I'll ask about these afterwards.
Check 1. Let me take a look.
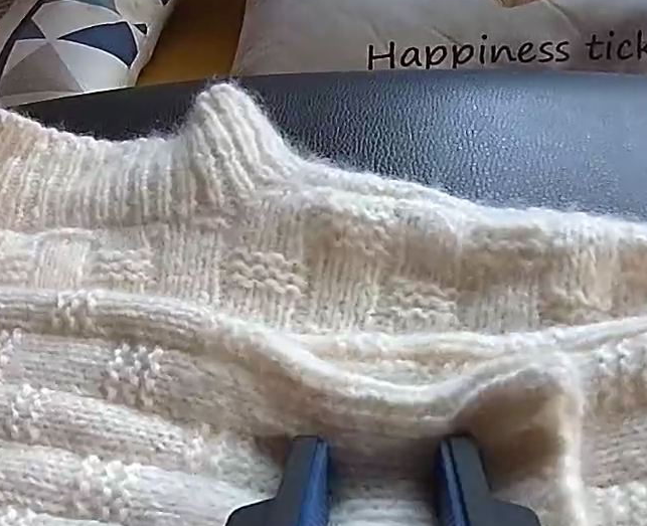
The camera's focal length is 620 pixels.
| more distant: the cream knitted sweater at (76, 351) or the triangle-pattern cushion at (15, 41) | the triangle-pattern cushion |
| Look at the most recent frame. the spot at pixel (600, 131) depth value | 20.5 cm |
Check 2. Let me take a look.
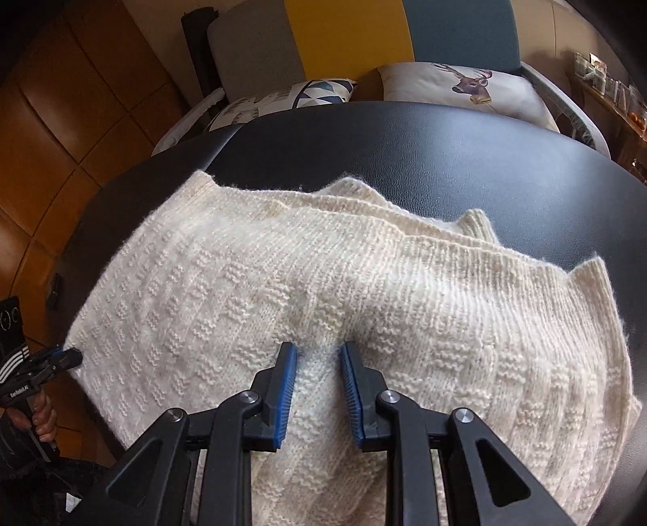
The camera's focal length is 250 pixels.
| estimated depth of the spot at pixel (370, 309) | 11.6 cm |
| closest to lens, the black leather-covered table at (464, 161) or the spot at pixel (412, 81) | the black leather-covered table at (464, 161) |
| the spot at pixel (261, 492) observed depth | 8.4 cm |
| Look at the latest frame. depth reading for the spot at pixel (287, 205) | 18.4 cm |
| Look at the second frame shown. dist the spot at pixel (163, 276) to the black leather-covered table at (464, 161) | 28.8 cm |
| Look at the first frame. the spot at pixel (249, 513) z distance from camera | 9.4 cm |
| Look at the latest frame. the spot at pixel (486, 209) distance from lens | 16.3 cm |
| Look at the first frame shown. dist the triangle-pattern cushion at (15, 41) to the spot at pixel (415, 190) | 55.2 cm |
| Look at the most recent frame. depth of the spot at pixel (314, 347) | 11.9 cm |
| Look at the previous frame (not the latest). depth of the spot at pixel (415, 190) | 15.5 cm |
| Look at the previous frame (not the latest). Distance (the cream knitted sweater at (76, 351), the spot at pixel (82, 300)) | 1.3 cm |
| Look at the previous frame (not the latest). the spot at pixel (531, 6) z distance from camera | 45.9 cm |
